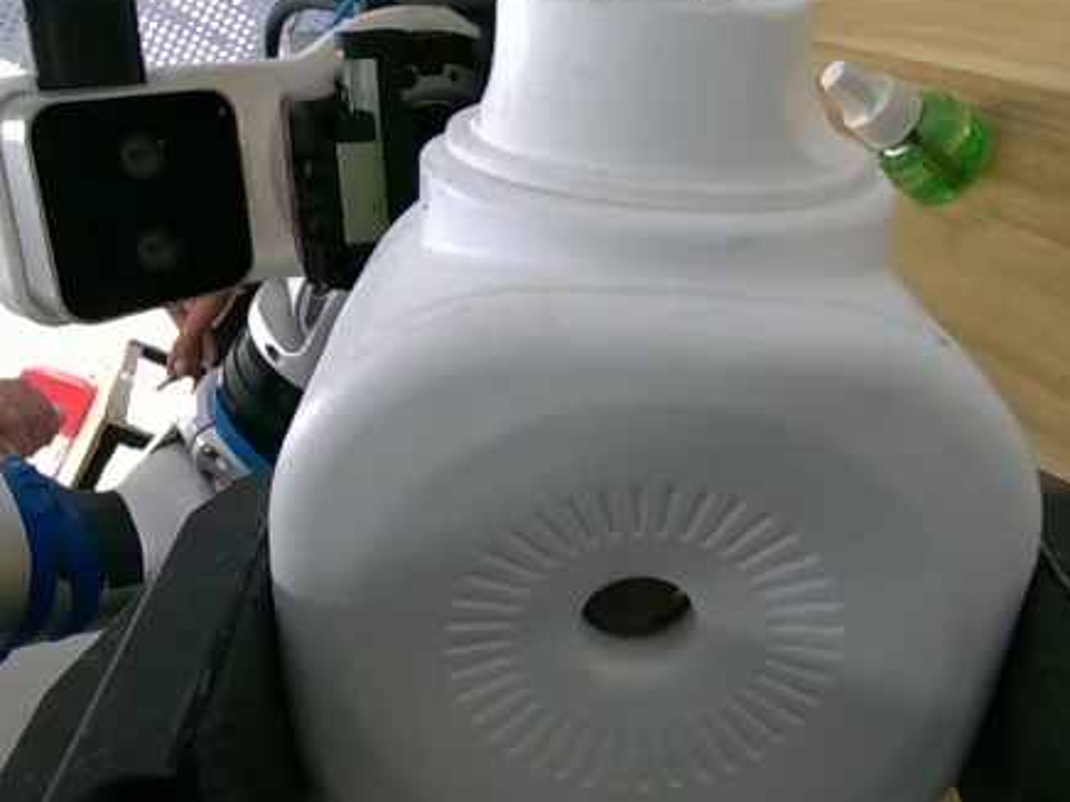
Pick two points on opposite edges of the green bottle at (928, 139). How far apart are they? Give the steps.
Physical span: about 6.5 cm
Opposite edges: (874, 72), (966, 187)
Span in pixels = sqrt((966 - 874)^2 + (187 - 72)^2) = 147 px
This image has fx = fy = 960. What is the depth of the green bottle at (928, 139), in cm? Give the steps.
Distance = focal length * physical span / span in pixels = 960 * 6.5 / 147 = 42.4 cm
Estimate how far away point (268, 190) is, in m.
0.195
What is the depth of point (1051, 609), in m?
0.071
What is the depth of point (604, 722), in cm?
7.7
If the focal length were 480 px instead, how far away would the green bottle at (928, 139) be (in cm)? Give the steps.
Distance = focal length * physical span / span in pixels = 480 * 6.5 / 147 = 21.2 cm
